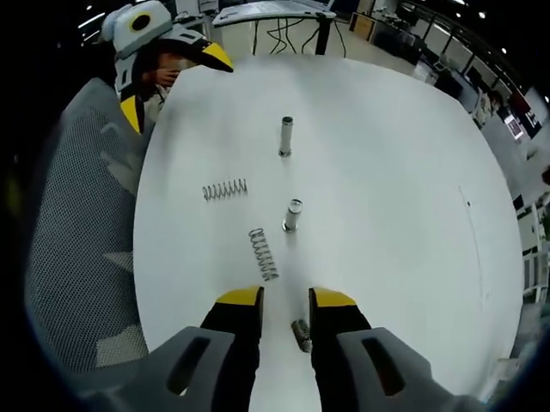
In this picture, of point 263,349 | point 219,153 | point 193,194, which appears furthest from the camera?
point 219,153

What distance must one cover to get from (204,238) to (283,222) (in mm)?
90

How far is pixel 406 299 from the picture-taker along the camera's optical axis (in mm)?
169

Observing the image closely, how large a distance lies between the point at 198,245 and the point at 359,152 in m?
0.25

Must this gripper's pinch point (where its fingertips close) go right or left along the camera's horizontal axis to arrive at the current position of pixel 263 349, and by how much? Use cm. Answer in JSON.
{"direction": "left", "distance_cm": 2.3}

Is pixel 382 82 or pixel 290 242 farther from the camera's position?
pixel 382 82

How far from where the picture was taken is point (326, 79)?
0.32 meters

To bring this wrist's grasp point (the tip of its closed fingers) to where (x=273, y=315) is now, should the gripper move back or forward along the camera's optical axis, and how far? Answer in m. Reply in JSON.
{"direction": "forward", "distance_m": 0.037}

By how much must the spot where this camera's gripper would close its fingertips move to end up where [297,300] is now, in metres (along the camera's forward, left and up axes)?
(0.044, -0.012, -0.032)

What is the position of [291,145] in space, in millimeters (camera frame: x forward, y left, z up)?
(238, -13, 87)

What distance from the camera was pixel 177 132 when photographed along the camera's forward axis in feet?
0.80

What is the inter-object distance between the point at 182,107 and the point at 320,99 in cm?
25.8

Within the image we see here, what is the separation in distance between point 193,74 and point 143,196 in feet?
1.12

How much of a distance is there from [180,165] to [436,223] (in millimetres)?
394

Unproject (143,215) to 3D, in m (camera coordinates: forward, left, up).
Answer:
(0.192, 0.186, -0.009)

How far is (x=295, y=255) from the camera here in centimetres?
18.7

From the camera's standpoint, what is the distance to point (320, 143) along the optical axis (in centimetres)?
24.2

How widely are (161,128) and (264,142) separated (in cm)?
19.8

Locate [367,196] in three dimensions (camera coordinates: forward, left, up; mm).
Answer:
(216, -110, 16)

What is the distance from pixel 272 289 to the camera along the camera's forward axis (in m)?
0.17

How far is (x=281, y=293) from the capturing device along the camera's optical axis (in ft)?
0.56

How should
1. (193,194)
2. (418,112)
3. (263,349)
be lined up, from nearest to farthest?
(263,349), (193,194), (418,112)

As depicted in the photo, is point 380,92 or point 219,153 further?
point 380,92

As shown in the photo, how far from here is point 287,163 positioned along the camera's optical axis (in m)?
0.23

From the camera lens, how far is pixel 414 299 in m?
0.17

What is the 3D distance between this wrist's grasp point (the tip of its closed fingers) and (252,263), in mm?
66

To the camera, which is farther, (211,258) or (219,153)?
(219,153)
